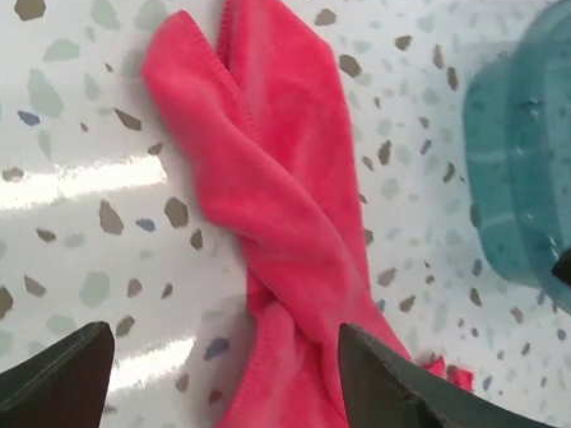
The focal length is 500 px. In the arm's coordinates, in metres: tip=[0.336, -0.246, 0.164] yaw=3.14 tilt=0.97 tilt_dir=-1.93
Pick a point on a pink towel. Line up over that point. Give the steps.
Pink towel: pixel (255, 110)
Spot straight below the gripper: (110, 303)
Offset right in the image ~ 0.084 m
Offset up in the image ~ 0.119 m
Image right, in the arm's axes = (cos(yaw), sin(yaw)) = (cos(3.14), sin(3.14)) = (-1.000, 0.002)
Image up, in the arm's axes = (-sin(yaw), cos(yaw)) = (-0.002, -1.000)
Move = offset right * image right + offset up * image up = 0.084 * (-1.000, 0.002) + 0.119 * (-0.002, -1.000) = (-0.084, -0.119) m
New position = tip + move = (0.336, -0.246) + (-0.084, -0.119) = (0.252, -0.365) m
Length of the move = sqrt((-0.084)**2 + (-0.119)**2) = 0.146 m
Lined up to begin with (within 0.02 m)? 0.146 >= 0.02, so no
